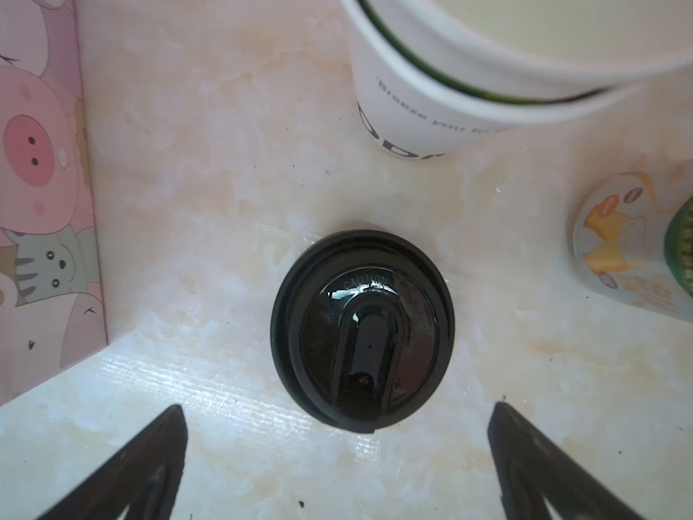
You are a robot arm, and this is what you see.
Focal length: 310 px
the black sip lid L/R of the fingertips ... right
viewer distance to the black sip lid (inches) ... 5.4
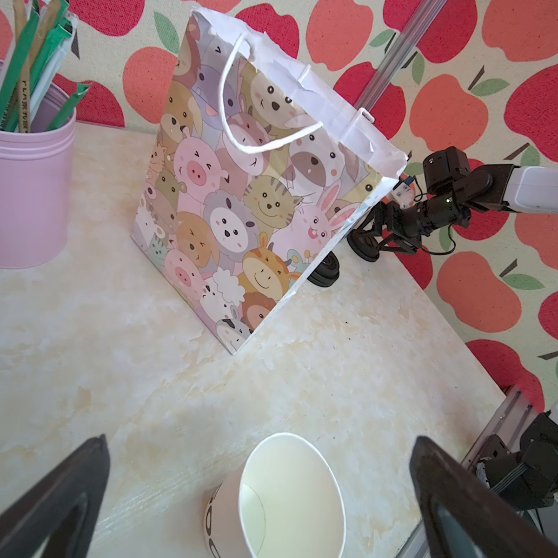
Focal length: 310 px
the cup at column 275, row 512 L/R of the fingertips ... right
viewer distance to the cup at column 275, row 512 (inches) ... 12.4
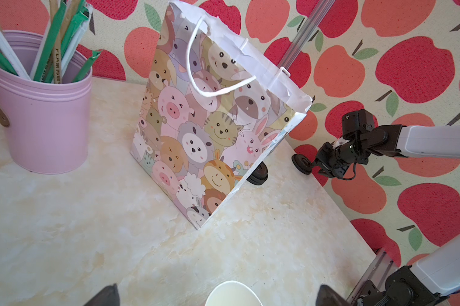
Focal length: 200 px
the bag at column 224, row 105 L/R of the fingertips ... right
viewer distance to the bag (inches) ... 10.7
